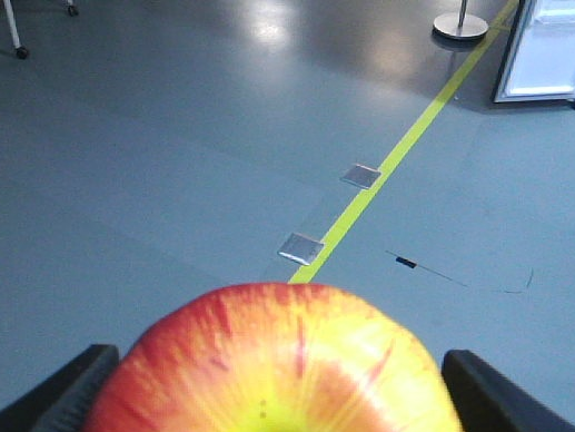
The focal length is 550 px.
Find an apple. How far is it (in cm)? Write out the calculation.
Location: (276, 409)
Edges: (92, 408), (453, 408)
Size in the image = 453 - 92 = 361 px
Physical size ≈ 6.4 cm
Distance = focal length * physical size / size in the image = 550 * 6.4 / 361 = 9.8 cm
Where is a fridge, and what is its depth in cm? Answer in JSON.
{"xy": [572, 49], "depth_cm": 214.5}
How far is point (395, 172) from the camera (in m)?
2.059
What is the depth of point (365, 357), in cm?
9.7
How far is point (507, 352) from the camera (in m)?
1.501
